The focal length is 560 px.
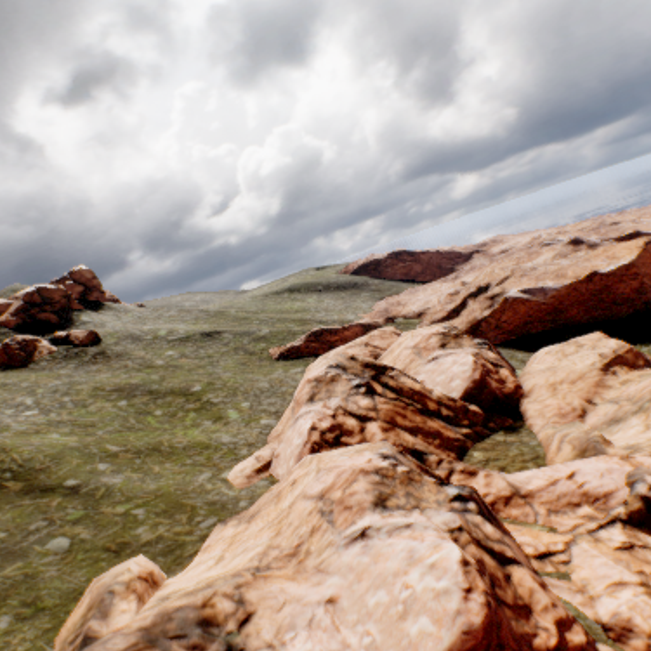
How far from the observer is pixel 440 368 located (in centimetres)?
4903

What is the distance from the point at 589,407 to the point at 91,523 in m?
36.5

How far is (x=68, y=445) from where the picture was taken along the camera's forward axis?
130ft

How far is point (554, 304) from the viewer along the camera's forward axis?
6735 cm

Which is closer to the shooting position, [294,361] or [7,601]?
[7,601]

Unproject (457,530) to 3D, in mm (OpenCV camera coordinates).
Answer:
(5015, 7928, 21465)

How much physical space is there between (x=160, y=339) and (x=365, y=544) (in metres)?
57.0

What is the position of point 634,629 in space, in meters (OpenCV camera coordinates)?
(12.05, 11.97, 22.20)

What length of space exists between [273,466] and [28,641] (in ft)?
59.9

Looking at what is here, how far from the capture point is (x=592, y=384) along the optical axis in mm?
46478

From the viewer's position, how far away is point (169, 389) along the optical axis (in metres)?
55.2

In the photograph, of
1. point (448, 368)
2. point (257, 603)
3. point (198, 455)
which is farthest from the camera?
point (448, 368)

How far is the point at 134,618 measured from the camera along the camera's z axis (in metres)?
20.6

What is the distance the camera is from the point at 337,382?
4048 centimetres

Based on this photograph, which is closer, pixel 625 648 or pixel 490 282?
pixel 625 648

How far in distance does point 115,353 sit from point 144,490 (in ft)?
119

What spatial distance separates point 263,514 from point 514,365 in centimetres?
3925

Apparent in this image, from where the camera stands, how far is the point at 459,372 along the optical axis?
154ft

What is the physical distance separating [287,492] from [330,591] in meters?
8.55

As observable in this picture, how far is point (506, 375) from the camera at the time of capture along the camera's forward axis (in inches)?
1934

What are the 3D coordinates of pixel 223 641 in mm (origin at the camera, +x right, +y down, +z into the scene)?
(-3719, 11412, 19514)

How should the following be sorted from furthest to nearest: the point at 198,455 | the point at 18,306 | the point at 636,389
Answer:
1. the point at 18,306
2. the point at 636,389
3. the point at 198,455

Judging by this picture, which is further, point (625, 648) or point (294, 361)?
point (294, 361)
